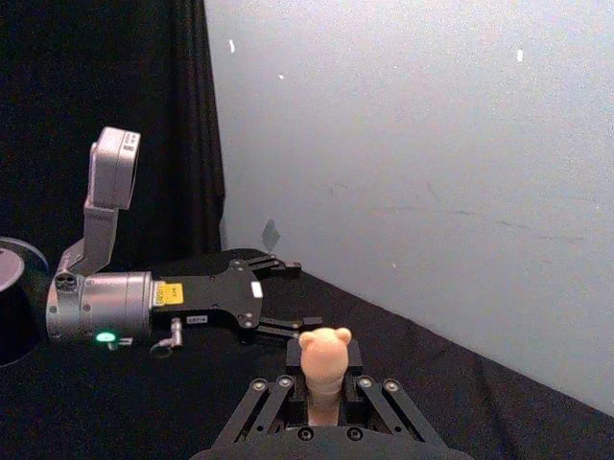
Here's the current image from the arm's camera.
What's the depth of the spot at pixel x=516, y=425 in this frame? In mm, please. 369 millimetres
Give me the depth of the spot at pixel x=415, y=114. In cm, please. 50.9 centimetres
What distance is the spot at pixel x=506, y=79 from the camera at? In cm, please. 41.5 centimetres
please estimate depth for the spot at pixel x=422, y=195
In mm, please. 522 millimetres
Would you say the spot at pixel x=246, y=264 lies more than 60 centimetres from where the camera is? no
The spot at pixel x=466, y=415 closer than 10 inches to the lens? no
